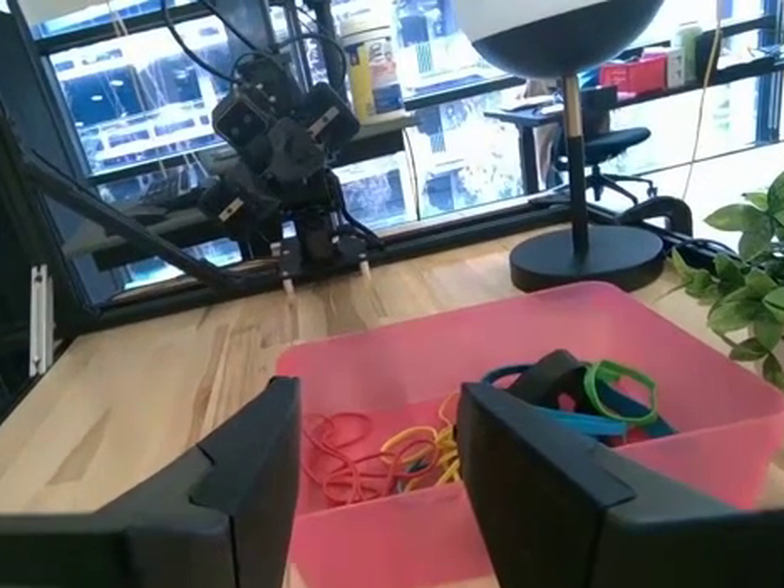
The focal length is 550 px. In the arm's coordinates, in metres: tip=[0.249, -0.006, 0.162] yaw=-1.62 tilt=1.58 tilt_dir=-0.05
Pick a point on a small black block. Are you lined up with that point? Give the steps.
Small black block: pixel (550, 376)
Going straight down, the gripper lands: below the image
Offset right in the image: about 0.104 m
Offset up in the image: about 0.224 m
Image right, in the arm's axes = (cos(yaw), sin(yaw)) = (cos(-1.62), sin(-1.62)) = (-0.049, -0.999)
Image up, in the arm's axes = (-sin(yaw), cos(yaw)) = (0.999, -0.049)
Move = offset right * image right + offset up * image up = 0.104 * (-0.049, -0.999) + 0.224 * (0.999, -0.049) = (0.219, -0.115) m
Goal = tip + move = (0.249, -0.006) + (0.219, -0.115) = (0.468, -0.121) m
Distance to move = sqrt(0.219^2 + (-0.115)^2) = 0.247 m
Lined up (within 0.02 m)? 0.247 >= 0.02, so no
